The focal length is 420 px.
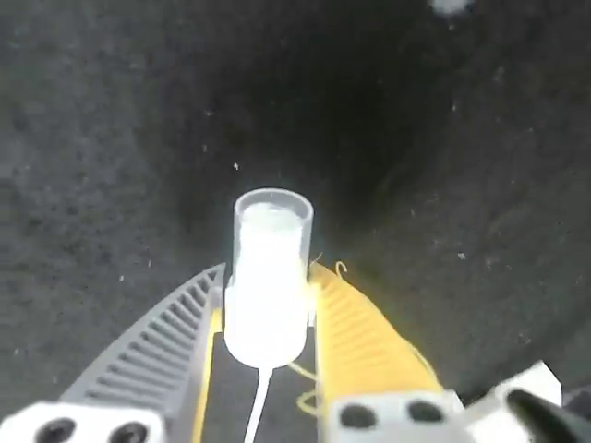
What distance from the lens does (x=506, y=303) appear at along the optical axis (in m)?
0.17

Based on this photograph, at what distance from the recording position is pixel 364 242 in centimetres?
12.8

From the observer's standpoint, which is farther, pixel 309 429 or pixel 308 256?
pixel 309 429

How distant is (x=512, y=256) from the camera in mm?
151

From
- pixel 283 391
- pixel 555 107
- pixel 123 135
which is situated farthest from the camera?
pixel 283 391

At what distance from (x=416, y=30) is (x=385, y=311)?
0.10 metres

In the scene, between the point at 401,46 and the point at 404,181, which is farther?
the point at 404,181

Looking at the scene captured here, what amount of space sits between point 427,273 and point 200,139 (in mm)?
93

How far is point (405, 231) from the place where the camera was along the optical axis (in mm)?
130

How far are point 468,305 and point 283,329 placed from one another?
8.7 centimetres

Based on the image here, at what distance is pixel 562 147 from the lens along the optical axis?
12.4 cm

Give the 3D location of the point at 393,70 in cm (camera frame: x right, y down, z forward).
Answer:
(2.5, -3.3, 9.5)

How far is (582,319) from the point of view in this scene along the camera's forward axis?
0.19 meters

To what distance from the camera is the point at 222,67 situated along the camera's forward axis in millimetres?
86

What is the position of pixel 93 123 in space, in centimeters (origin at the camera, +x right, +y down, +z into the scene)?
(-4.0, -1.9, 8.8)

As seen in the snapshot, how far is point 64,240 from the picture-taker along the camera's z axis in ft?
0.34

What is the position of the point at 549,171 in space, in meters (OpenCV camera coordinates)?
(0.081, -0.014, 0.129)

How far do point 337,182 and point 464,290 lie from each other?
7.9cm

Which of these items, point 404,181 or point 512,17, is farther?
point 404,181

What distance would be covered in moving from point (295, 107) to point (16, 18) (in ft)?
0.18

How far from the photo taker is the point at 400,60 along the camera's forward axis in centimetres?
9.4

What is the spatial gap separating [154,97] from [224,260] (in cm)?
5.0

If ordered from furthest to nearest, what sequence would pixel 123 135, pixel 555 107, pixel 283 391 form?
pixel 283 391 → pixel 555 107 → pixel 123 135
